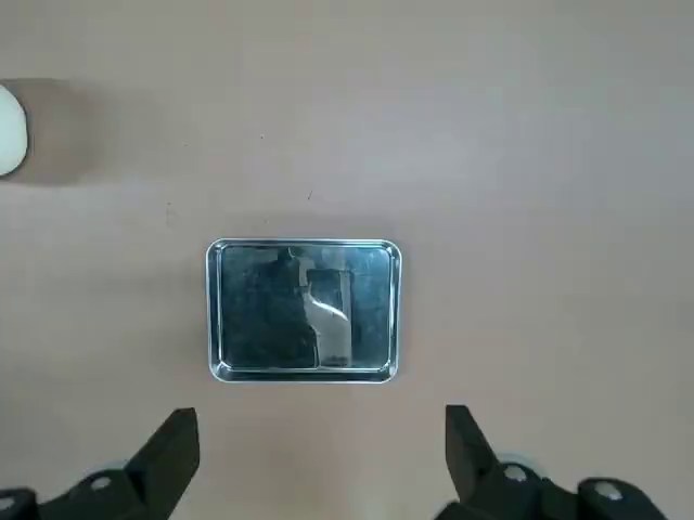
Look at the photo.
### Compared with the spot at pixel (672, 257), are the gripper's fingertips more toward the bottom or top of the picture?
bottom

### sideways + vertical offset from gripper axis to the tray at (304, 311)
5.5 cm left, 6.5 cm down

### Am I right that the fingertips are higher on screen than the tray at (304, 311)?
no

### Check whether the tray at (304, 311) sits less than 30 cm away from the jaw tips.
no

